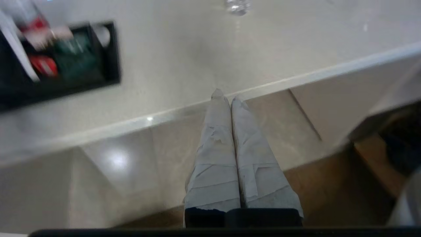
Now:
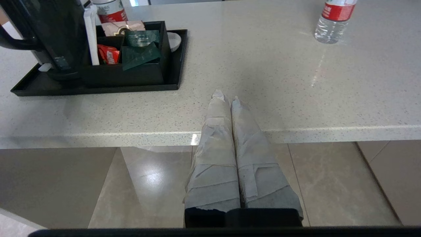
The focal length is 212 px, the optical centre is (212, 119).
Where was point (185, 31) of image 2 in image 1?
[111, 23]
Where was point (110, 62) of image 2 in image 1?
[47, 71]
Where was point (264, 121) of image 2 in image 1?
[195, 95]
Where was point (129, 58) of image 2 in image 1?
[67, 67]
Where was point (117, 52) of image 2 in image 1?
[52, 61]
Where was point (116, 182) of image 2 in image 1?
[84, 175]
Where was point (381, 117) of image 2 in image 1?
[277, 73]
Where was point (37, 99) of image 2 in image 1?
out of view
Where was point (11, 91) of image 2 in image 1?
out of view
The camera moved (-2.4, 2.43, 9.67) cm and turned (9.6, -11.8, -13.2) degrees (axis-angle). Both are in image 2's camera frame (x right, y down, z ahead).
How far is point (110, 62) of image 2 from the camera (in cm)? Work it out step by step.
Match in image 1: (47, 71)
Lens distortion: small
Without the rotation = (47, 71) rotated by (-9.6, 11.8, 13.2) degrees = (121, 84)
Disparity in y = 84 - 62 = 22 px
Pixels from centre = 84 - 119 = -35 px
Depth = (focal length · move down - pixels from centre · move ahead) / disparity = (212 · 2.43 - (-35) · 9.67) / 22 = (515.16 - (-338.45)) / 22 = 853.61 / 22 = 38.8 cm
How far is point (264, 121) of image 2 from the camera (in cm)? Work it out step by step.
Match in image 1: (195, 95)
Lens distortion: small
Without the rotation = (195, 95) rotated by (-9.6, 11.8, 13.2) degrees = (240, 132)
Disparity in x = 240 - 264 = -24 px
Pixels from centre = 240 - 212 = 28 px
Depth = (focal length · move right - pixels from centre · move ahead) / disparity = (212 · (-2.4) - 28 · 9.67) / (-24) = (-508.8 - 270.76) / (-24) = -779.56 / (-24) = 32.5 cm
